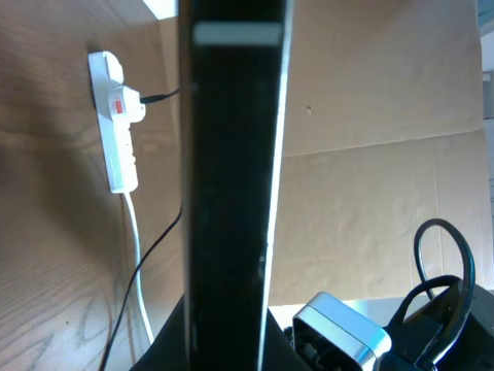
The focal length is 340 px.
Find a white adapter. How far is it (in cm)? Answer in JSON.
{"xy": [119, 107], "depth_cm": 48.3}
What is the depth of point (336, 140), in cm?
89.3
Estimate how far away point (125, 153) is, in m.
0.528
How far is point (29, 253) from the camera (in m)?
0.317
